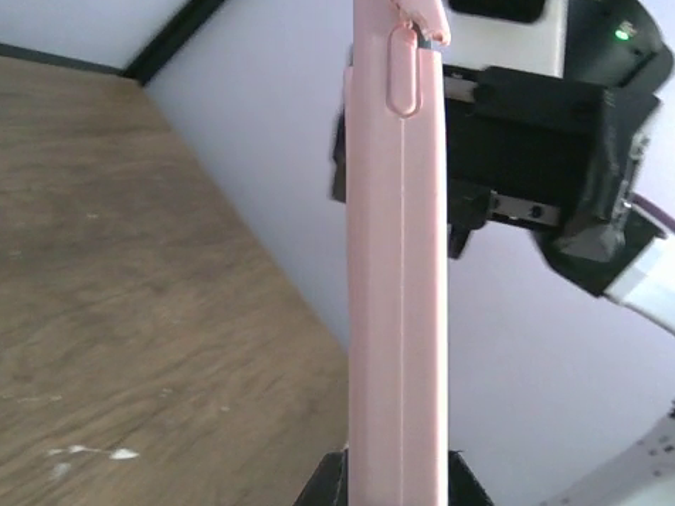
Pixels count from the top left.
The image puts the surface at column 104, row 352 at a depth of 47.7 cm.
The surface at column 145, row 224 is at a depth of 63.5 cm.
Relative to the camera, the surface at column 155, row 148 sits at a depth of 75.7 cm.
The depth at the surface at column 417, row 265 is 7.1 cm.
